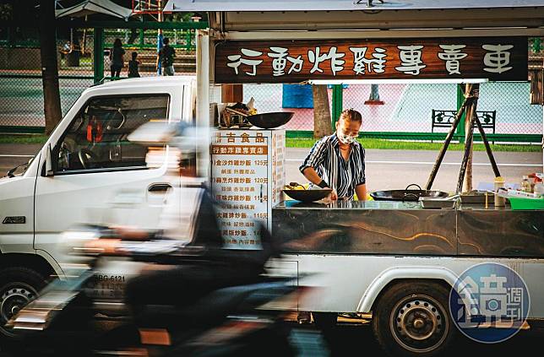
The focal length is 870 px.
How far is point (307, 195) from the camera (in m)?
6.930
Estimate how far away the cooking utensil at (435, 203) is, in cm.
659.0
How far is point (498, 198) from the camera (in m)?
7.078
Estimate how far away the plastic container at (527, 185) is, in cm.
704.7
